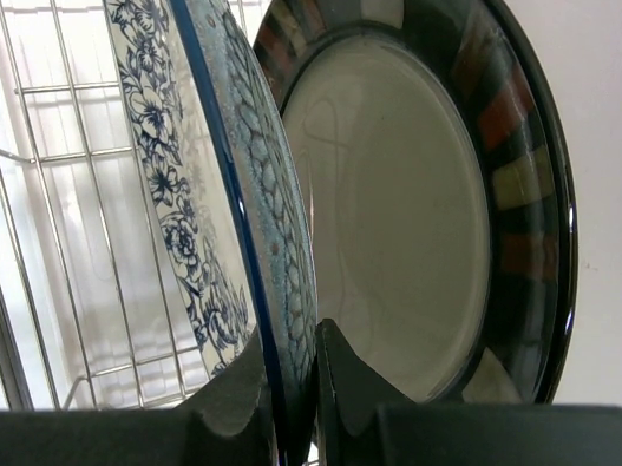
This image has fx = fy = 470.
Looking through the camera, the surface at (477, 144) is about 13.4 centimeters away.
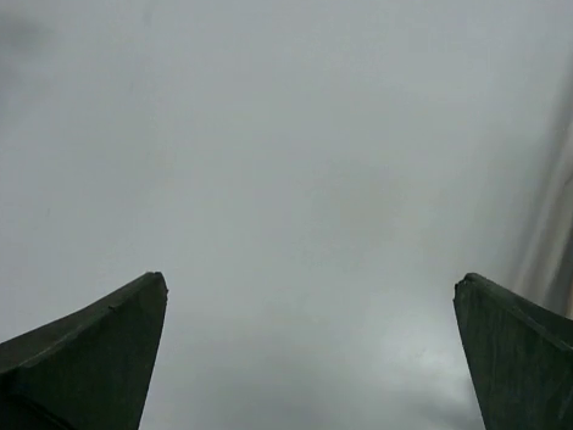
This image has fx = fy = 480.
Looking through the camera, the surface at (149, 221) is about 47.8 centimeters away.
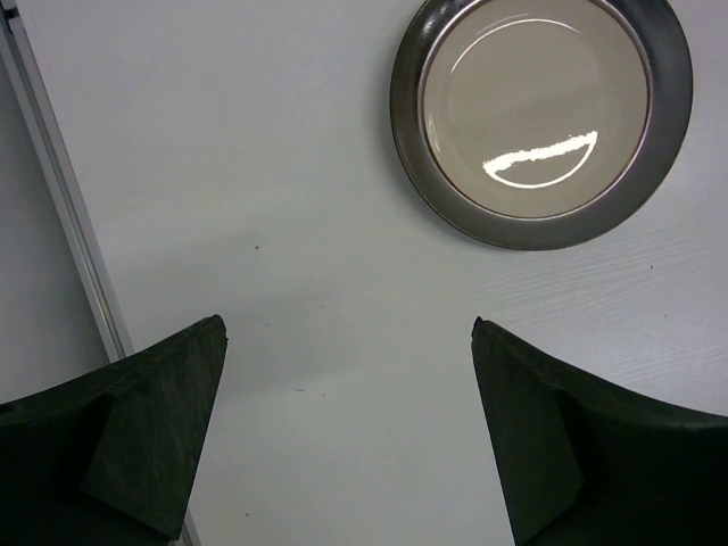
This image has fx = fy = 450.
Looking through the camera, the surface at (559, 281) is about 37.6 centimeters away.
